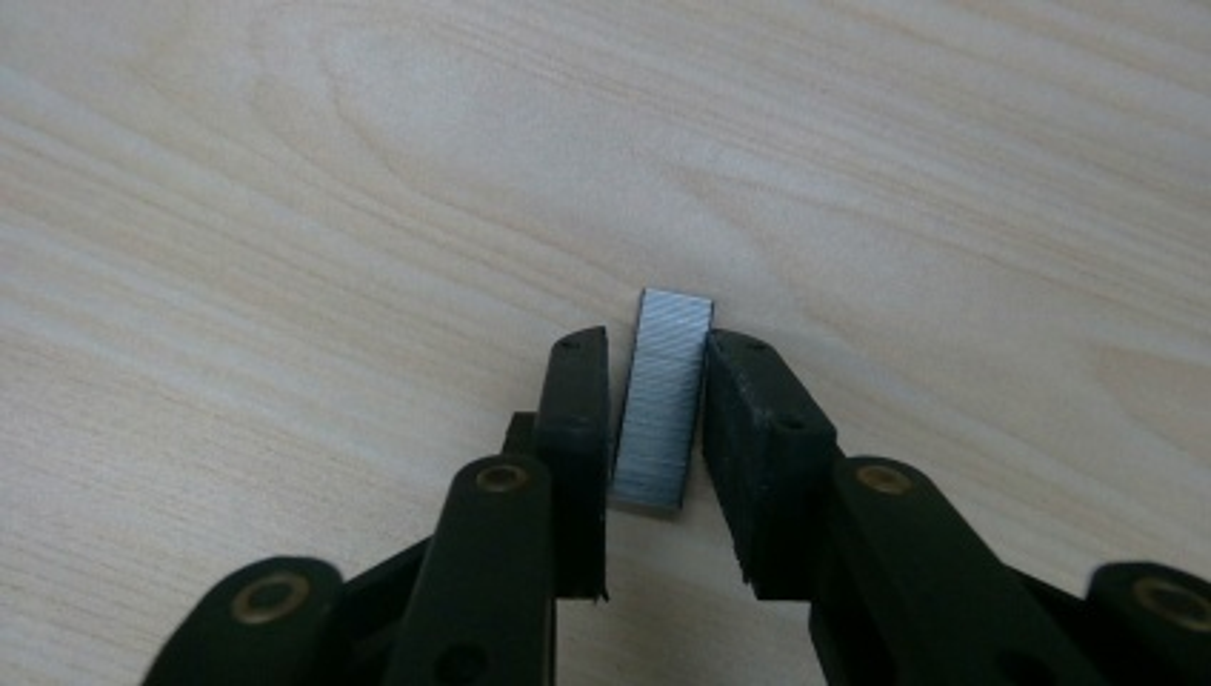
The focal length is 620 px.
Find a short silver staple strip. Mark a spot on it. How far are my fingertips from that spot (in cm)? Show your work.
Where the fingertips would meet: pixel (653, 378), depth ≈ 11.2 cm
Short silver staple strip: pixel (664, 387), depth ≈ 9.2 cm
Forward = object depth - fingertip depth = 9.2 - 11.2 = -2.0 cm
Right of the fingertips ≈ 0.0 cm
Down from the fingertips ≈ 0.0 cm
Total distance = √(forward² + right² + down²) = √((-2.0)² + 0.0² + 0.0²) = 2.0 cm
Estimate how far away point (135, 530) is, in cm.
10.8
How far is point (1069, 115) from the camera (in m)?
0.12
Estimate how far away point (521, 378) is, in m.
0.11
